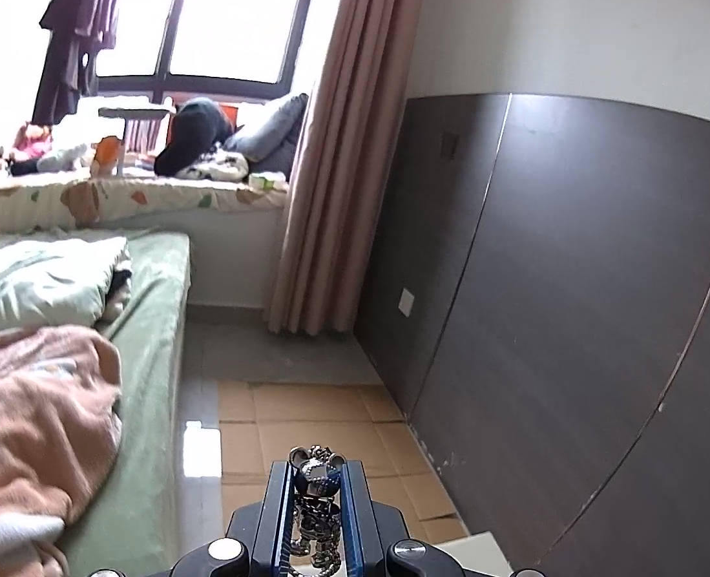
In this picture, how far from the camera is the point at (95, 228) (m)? 1.43 metres
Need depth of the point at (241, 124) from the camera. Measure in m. 2.26 metres
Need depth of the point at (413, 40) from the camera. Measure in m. 1.48 metres
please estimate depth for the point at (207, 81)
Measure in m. 2.18 metres
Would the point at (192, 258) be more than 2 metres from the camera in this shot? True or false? false
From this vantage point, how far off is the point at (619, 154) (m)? 0.71 metres
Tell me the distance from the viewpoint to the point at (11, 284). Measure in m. 0.63 metres
